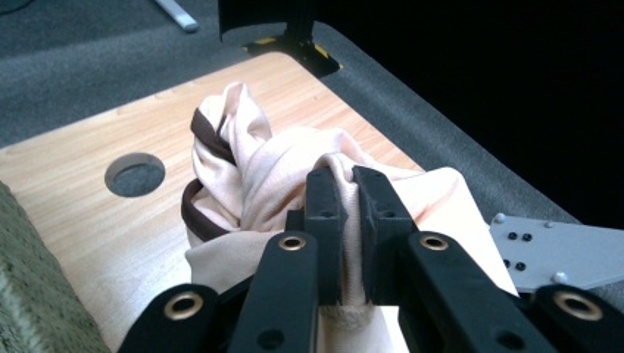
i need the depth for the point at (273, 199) 13.0 centimetres
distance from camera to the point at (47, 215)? 25.4 centimetres
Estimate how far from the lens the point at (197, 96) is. 36.2 centimetres
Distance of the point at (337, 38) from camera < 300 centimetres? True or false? True
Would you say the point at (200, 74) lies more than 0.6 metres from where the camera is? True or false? True
